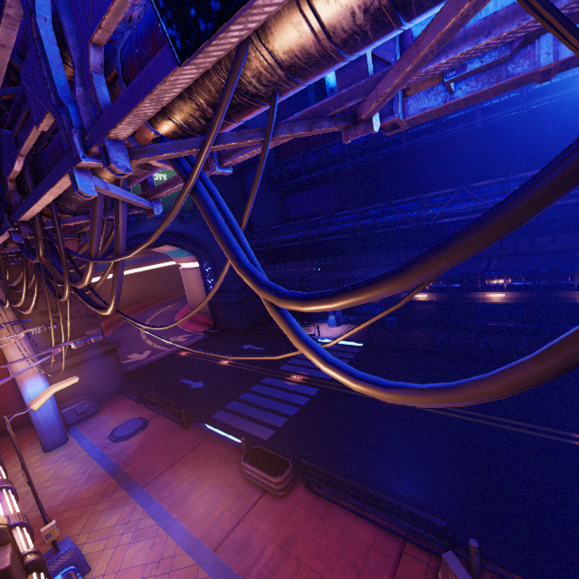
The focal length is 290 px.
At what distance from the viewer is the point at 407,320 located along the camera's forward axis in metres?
25.1

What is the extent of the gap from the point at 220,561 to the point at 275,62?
12435 mm

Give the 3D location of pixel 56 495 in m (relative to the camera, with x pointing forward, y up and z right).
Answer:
(12.95, -9.21, -10.42)

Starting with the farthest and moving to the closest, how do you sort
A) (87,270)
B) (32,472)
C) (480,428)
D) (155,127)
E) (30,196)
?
(32,472)
(480,428)
(87,270)
(30,196)
(155,127)

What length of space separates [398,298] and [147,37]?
24.6 metres

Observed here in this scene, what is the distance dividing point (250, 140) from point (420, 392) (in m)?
3.10

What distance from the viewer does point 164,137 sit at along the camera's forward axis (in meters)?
3.67

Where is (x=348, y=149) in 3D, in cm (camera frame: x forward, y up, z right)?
(2638, 1273, 540)

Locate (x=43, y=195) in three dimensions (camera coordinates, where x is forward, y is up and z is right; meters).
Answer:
(4.64, 1.50, -3.94)

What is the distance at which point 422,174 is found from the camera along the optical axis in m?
31.1

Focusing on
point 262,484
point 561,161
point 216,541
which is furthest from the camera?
point 262,484

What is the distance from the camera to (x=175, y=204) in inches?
141

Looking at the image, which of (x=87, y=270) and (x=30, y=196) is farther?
(x=87, y=270)

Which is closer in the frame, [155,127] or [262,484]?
[155,127]

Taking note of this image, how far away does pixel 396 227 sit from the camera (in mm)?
22016

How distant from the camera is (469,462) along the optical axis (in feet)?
36.4

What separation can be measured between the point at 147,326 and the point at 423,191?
3286cm

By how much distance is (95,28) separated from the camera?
263 cm

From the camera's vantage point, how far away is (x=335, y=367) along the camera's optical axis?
10.2 ft

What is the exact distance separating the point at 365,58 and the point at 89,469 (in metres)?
19.1

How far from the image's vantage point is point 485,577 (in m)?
7.49

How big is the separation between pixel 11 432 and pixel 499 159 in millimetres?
44733

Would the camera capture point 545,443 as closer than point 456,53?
No
